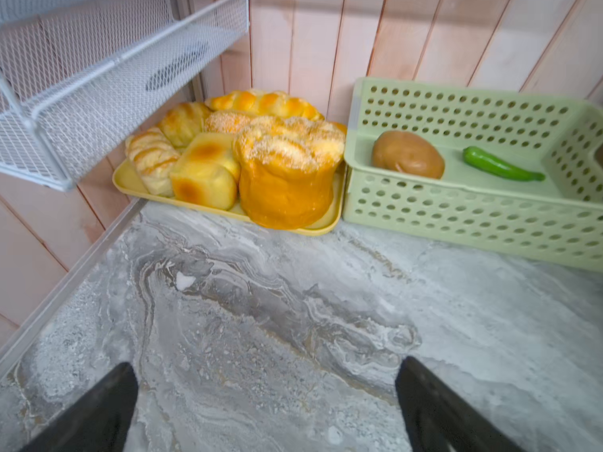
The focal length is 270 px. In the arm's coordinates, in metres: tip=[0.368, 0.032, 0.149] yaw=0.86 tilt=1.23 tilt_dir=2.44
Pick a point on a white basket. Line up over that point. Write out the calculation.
White basket: pixel (49, 101)
Where the gripper would land: (266, 436)
Gap right in the image ≈ -0.112 m
Gap up in the image ≈ 0.113 m
Image right, in the arm's axes = (cos(yaw), sin(yaw)) = (cos(0.86), sin(0.86)) = (0.652, 0.758)
Image up, in the arm's axes = (-sin(yaw), cos(yaw)) = (-0.758, 0.652)
Move = gap right * image right + gap up * image up = -0.112 * (0.652, 0.758) + 0.113 * (-0.758, 0.652) = (-0.159, -0.011) m
Goal = tip + move = (0.368, 0.032) + (-0.159, -0.011) = (0.209, 0.021) m
Distance to move = sqrt((-0.159)^2 + (-0.011)^2) = 0.159 m
Lined up before moving (within 0.02 m)? 0.159 >= 0.02, so no
